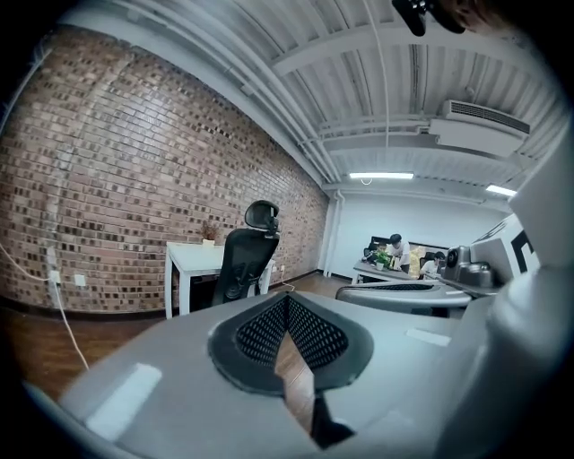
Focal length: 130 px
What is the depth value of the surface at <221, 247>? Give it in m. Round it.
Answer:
1.3
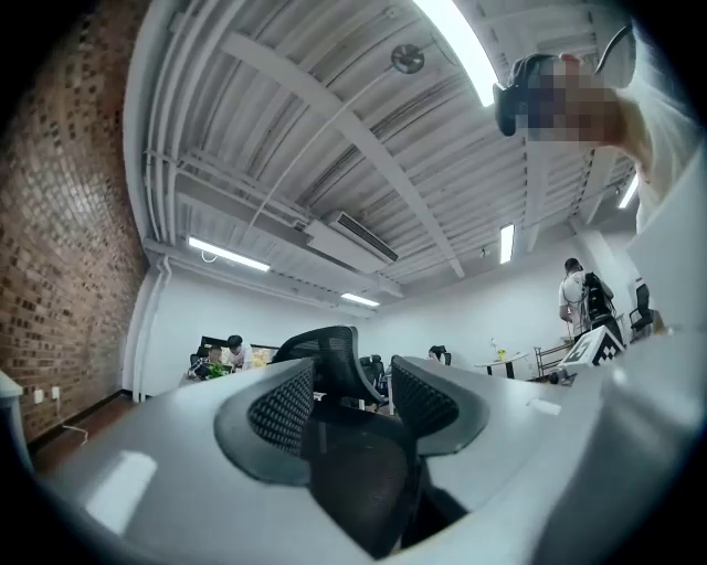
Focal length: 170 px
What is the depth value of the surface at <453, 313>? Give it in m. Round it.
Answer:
3.7
